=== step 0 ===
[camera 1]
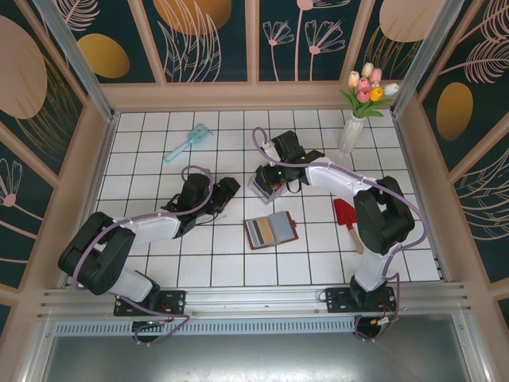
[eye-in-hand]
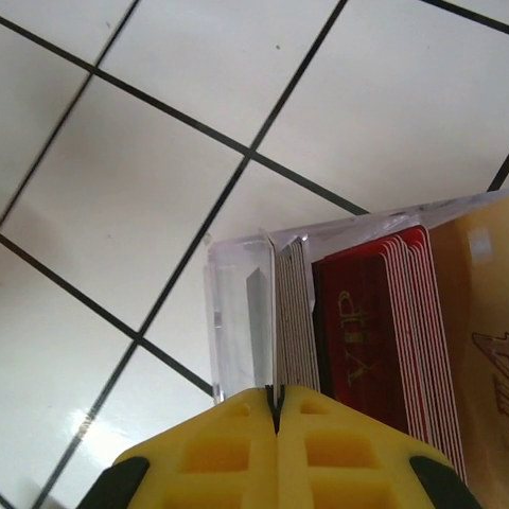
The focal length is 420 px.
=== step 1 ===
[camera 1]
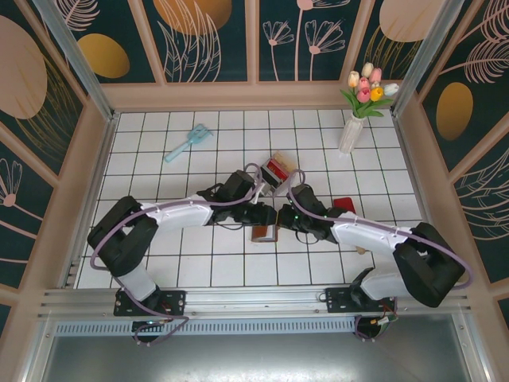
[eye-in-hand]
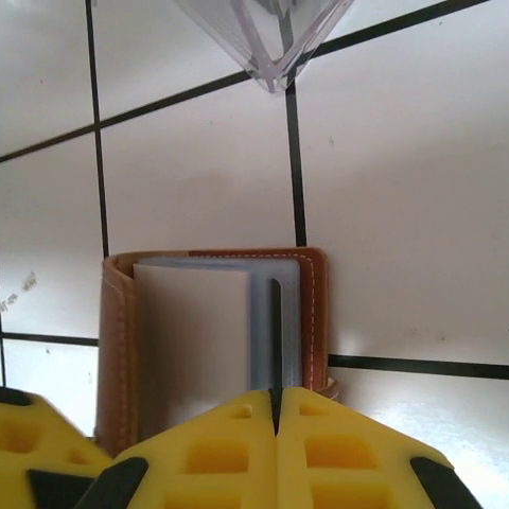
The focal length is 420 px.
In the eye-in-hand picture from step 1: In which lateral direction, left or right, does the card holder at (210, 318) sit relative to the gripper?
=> Left
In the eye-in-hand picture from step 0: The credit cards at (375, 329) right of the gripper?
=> Yes
